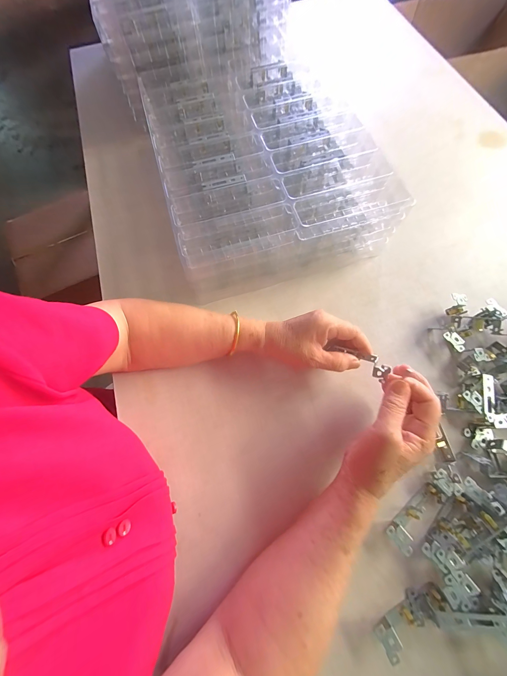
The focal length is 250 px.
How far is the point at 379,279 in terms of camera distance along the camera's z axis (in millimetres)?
439

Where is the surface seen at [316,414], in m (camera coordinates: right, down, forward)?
(0.091, 0.109, 0.367)

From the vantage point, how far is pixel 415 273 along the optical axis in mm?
441

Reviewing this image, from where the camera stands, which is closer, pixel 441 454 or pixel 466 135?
pixel 441 454

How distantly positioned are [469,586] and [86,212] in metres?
1.173

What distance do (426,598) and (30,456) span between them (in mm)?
437

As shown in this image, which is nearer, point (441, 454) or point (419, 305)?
point (441, 454)

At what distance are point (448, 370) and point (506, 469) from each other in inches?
5.35

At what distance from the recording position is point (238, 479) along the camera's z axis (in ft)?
1.144

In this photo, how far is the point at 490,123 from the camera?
0.546 m

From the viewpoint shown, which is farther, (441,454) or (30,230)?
(30,230)

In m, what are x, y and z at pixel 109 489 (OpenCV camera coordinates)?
(-0.125, 0.130, 0.220)

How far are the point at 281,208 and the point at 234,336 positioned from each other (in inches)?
8.20

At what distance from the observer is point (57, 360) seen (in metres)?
0.232

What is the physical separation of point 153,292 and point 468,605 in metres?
0.574

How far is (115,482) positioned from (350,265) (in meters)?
0.448

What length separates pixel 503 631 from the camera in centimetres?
26.6

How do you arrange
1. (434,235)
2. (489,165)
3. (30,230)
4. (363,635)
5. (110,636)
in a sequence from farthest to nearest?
(30,230), (489,165), (434,235), (363,635), (110,636)

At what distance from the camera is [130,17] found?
1.370 ft

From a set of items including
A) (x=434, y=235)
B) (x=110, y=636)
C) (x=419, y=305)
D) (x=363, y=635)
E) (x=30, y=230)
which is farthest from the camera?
(x=30, y=230)

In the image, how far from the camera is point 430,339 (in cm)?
39.9

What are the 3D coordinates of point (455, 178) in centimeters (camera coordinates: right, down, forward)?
(40.5, -32.2, 50.6)

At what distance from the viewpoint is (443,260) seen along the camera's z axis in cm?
44.6
